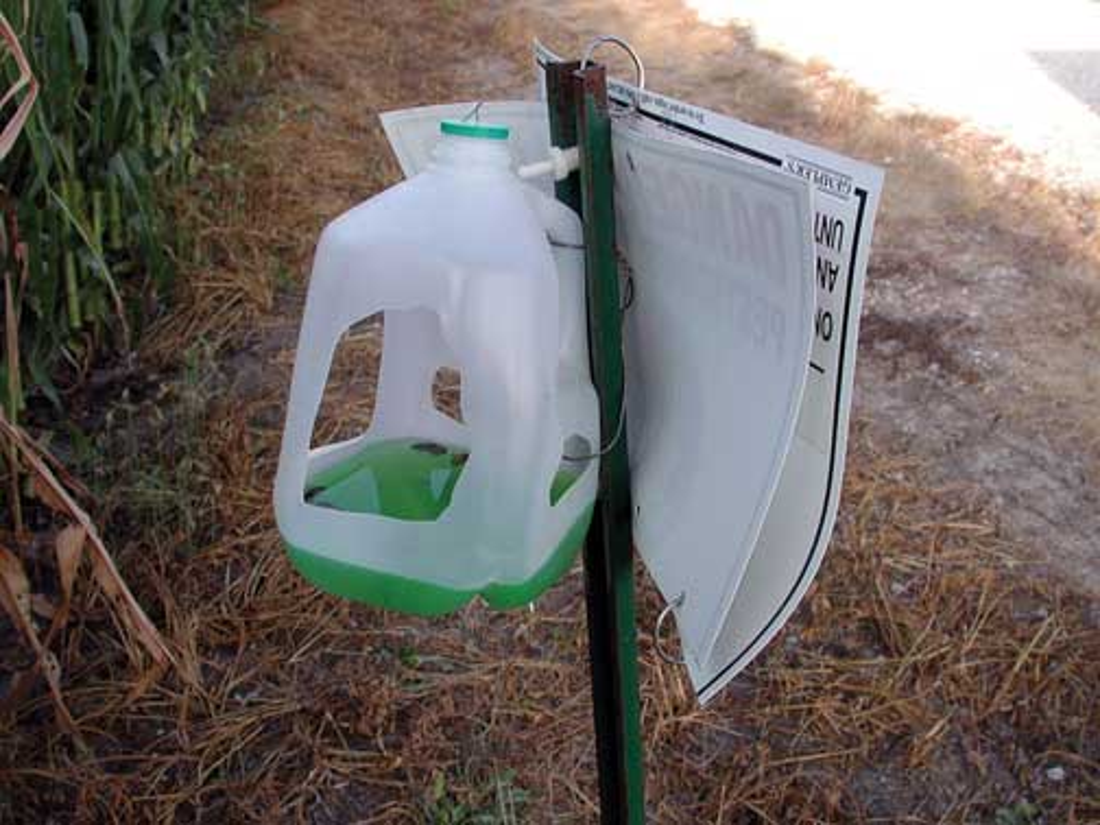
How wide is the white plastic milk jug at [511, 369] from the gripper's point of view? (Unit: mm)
Approx. 156 mm.

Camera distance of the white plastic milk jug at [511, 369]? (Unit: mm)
Approx. 881 mm.

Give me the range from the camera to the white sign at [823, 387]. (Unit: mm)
Approx. 833 mm.

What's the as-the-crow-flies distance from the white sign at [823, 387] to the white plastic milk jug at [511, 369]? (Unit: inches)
Approx. 6.2 in.

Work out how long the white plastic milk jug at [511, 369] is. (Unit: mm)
Approx. 255 mm.

